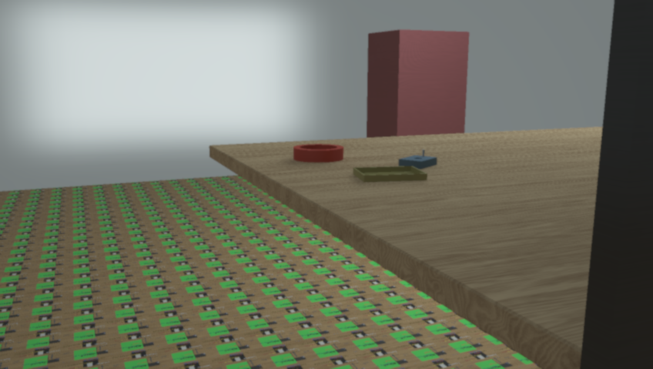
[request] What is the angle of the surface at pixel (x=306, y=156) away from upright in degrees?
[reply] 0
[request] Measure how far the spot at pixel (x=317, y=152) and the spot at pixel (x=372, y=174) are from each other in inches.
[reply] 6.7
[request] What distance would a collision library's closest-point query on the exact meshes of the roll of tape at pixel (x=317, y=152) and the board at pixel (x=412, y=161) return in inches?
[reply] 5.0
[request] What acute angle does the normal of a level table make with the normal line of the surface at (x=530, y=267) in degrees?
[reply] 0
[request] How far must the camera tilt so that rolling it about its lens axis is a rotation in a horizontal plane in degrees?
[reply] 79
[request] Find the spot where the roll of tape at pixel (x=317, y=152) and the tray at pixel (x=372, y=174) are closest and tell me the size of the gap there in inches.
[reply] 5.3
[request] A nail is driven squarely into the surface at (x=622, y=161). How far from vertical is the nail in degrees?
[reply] 90
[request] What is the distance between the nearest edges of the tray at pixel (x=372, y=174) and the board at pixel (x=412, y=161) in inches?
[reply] 1.5
